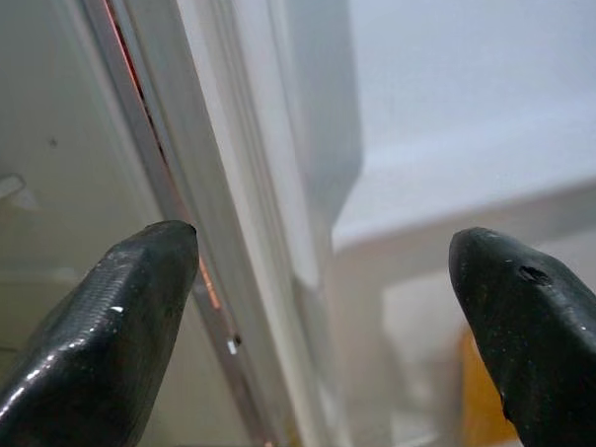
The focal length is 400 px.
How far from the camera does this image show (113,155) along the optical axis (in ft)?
0.808

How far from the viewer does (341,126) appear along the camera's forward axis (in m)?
0.229

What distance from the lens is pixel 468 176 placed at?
21.7cm

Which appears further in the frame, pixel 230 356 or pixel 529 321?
pixel 230 356

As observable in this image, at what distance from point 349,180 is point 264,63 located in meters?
0.097

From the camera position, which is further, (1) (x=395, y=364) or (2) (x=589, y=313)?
(1) (x=395, y=364)

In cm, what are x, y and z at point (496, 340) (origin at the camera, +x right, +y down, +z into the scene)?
(4.0, 2.4, 8.0)

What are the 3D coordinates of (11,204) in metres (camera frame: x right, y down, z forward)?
(-0.202, -0.013, 0.277)

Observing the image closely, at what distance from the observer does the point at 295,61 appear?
0.674 feet

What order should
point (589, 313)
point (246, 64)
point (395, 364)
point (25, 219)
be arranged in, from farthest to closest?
point (395, 364) → point (25, 219) → point (246, 64) → point (589, 313)

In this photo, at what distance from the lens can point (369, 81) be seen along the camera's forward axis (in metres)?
0.223

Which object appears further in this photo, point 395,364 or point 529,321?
point 395,364

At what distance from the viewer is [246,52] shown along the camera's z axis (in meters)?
0.139

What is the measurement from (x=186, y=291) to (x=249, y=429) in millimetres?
333

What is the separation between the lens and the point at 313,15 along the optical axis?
199mm

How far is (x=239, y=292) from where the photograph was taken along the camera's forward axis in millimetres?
277

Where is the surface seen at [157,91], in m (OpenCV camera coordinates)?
(-0.077, -0.072, 0.216)

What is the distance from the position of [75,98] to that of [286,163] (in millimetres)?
147

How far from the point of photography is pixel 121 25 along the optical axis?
0.664 ft

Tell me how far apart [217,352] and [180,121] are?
0.196 meters

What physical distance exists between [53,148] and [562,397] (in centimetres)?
28.2

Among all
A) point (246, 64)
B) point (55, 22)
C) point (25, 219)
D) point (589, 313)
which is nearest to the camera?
point (589, 313)

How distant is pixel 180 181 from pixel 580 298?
22.1 cm
